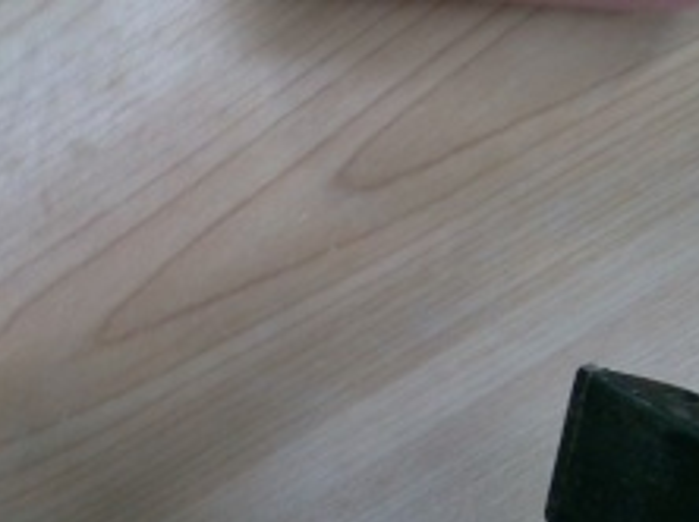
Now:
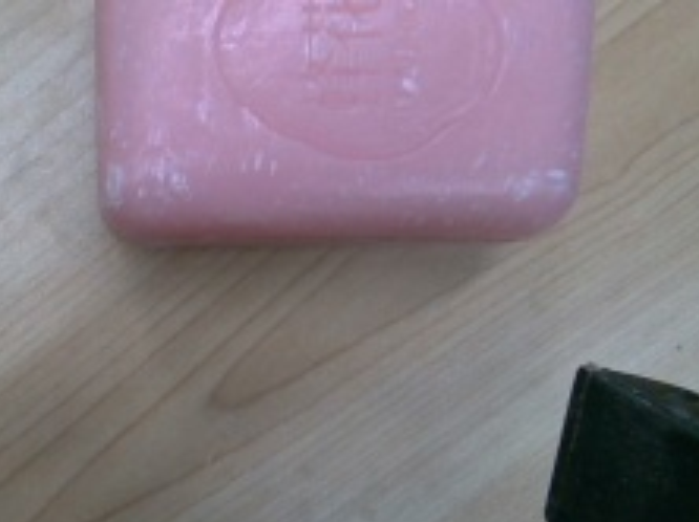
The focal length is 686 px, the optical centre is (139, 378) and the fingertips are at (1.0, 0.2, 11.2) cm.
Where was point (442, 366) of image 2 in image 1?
[598, 164]
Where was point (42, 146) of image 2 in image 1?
out of view
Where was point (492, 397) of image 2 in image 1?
[650, 206]
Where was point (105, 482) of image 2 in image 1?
[212, 262]
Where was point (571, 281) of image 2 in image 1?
out of view
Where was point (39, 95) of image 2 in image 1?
out of view
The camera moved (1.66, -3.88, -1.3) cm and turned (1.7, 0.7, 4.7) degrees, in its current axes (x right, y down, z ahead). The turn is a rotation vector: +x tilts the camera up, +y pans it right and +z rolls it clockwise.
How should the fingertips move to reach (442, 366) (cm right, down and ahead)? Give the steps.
Same point in image 1: (598, 164)
Lens distortion: small
Without the rotation = (598, 164) rotated by (-1.7, -0.7, -4.7) degrees = (564, 152)
Disparity in y = 152 - 366 = -214 px
Pixels from centre = 152 - 378 = -226 px
Depth = (focal length * move down - pixels from centre * move ahead) / disparity = (686 * (-3.88) - (-226) * (-1.3)) / (-214) = (-2661.68 - 293.8) / (-214) = -2955.48 / (-214) = 13.8 cm
Right of the camera = (x - centre x) * depth / focal length = (442 - 139) * 13.8 / 686 = 6.1 cm
Down from the camera = (y - centre y) * depth / focal length = (366 - 378) * 13.8 / 686 = -0.2 cm
Offset = (right, down, depth) - fingertips = (6.1, -0.2, 13.8) - (1.0, 0.2, 11.2) = (5.1, -0.4, 2.6) cm
Between the fingers? no
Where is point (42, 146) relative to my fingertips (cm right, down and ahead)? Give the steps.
Same point in image 1: out of view, so can't triangulate
Depth by eye ≈ 12.9 cm
Right of the camera = (x - centre x) * depth / focal length = (42 - 139) * 12.9 / 686 = -1.8 cm
Down from the camera = (y - centre y) * depth / focal length = (146 - 378) * 12.9 / 686 = -4.4 cm
Offset = (right, down, depth) - fingertips = (-1.8, -4.4, 12.9) - (1.0, 0.2, 11.2) = (-2.8, -4.6, 1.7) cm
Between the fingers? no
